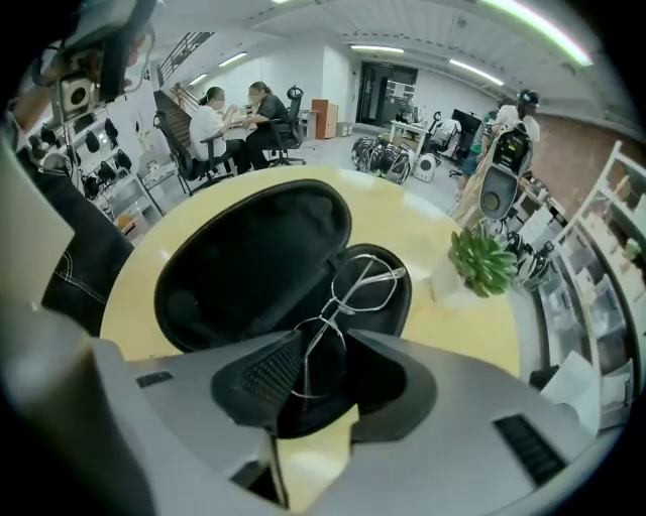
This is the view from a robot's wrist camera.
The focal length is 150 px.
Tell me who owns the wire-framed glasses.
I can't tell from the photo who owns the glasses.
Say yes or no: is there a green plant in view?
Yes, there is.
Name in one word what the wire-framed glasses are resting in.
Case
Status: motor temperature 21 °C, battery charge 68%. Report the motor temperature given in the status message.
The motor temperature is 21 °C.
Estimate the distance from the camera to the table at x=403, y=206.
24.3 centimeters.
